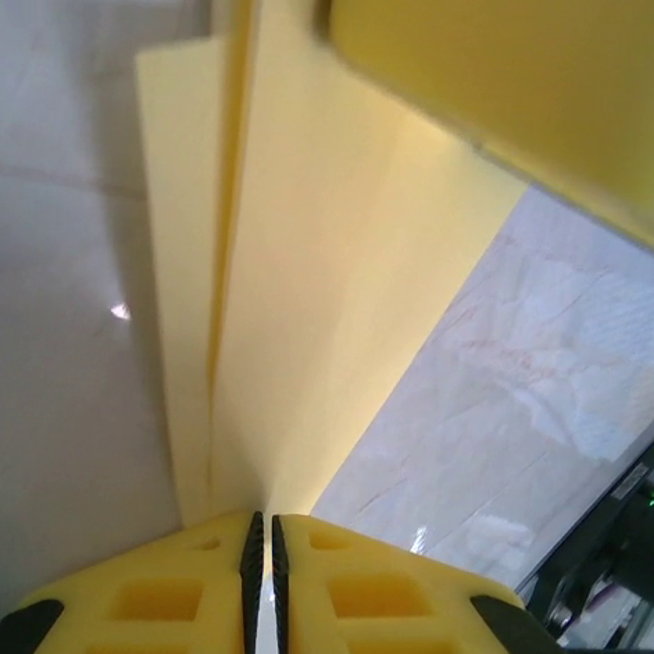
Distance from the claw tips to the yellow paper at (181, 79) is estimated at 7 cm.
